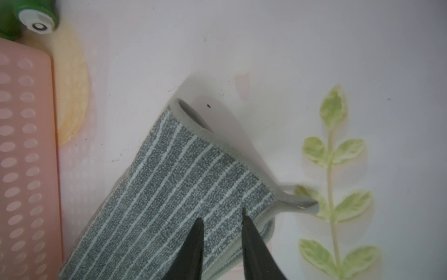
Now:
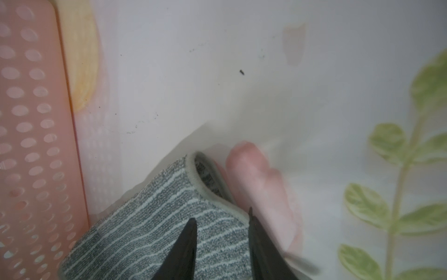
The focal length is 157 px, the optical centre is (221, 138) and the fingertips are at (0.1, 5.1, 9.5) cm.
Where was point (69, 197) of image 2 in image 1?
[44, 233]
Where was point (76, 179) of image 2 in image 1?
[55, 212]
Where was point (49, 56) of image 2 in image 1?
[41, 97]
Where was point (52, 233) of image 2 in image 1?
[22, 276]
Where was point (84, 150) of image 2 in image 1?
[65, 181]
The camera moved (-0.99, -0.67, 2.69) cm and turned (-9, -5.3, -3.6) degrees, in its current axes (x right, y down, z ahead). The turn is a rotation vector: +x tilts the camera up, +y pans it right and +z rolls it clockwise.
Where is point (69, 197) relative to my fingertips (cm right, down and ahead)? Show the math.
Same point in image 1: (44, 233)
Lens distortion: small
Without the rotation = (44, 233) rotated by (9, 5.3, 3.6) degrees = (80, 187)
Parallax in x = 80 - 69 = 11 px
Pixels from centre = 80 - 221 = -141 px
Depth = (focal length * move right - pixels from centre * move ahead) / parallax = (157 * (-0.99) - (-141) * 2.69) / 11 = (-155.43 - (-379.29)) / 11 = 223.86 / 11 = 20.4 cm
Right of the camera ≈ -19.9 cm
Down from the camera ≈ 7.2 cm
From the fingertips = (right, down, depth) - fingertips = (-19.9, 7.2, 20.4) - (0.1, 5.1, 9.5) = (-20.0, 2.1, 10.9) cm
Between the fingers? no
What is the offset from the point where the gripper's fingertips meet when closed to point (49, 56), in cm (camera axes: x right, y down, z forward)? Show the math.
Same point in image 1: (41, 97)
Lens distortion: small
Without the rotation = (41, 97) rotated by (9, 5.3, 3.6) degrees = (66, 64)
Parallax in x = 66 - 49 = 17 px
Pixels from centre = 66 - 221 = -155 px
Depth = (focal length * move right - pixels from centre * move ahead) / parallax = (157 * (-0.99) - (-155) * 2.69) / 17 = (-155.43 - (-416.95)) / 17 = 261.52 / 17 = 15.4 cm
Right of the camera ≈ -16.9 cm
Down from the camera ≈ -7.5 cm
From the fingertips = (right, down, depth) - fingertips = (-16.9, -7.5, 15.4) - (0.1, 5.1, 9.5) = (-17.0, -12.6, 5.9) cm
Between the fingers? no
